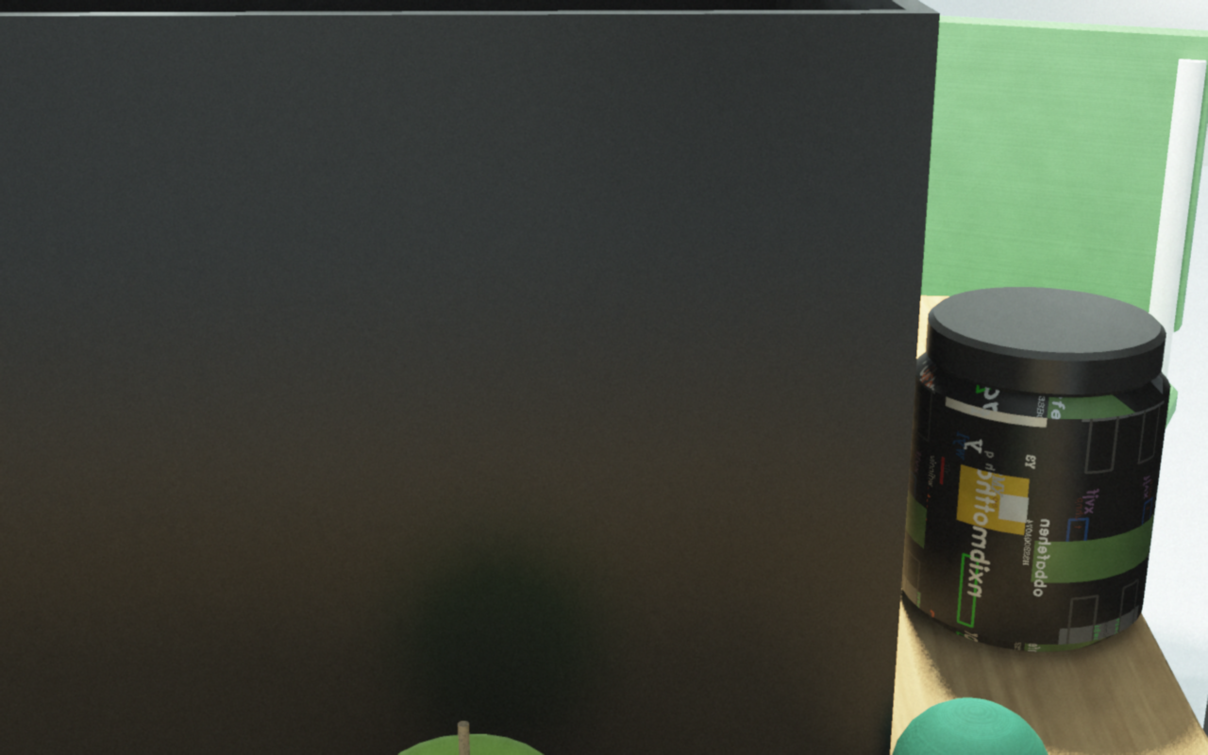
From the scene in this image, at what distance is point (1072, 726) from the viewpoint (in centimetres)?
48.1

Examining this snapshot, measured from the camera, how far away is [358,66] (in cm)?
36.2

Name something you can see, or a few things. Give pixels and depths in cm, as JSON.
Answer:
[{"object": "jar", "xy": [1034, 466], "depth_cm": 49.6}]

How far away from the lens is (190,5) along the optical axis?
0.65 m

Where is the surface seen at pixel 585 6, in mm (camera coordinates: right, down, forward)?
(-8, -152, 645)

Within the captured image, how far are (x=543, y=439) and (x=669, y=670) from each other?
0.240 ft

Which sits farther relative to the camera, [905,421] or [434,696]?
[434,696]

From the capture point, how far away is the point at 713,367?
15.21 inches

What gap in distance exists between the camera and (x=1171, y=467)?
2.72 metres

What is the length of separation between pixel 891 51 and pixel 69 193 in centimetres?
19.5

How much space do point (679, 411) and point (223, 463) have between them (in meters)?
0.12

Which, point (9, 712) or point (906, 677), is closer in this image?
point (9, 712)

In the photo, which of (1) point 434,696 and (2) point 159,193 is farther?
(1) point 434,696

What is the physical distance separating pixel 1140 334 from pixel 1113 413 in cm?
3.1

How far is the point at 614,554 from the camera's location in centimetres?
40.3

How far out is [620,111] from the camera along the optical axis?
36.5 cm

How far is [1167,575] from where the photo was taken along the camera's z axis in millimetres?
2339

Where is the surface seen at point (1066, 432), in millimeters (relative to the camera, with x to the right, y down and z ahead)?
(144, 17, 491)
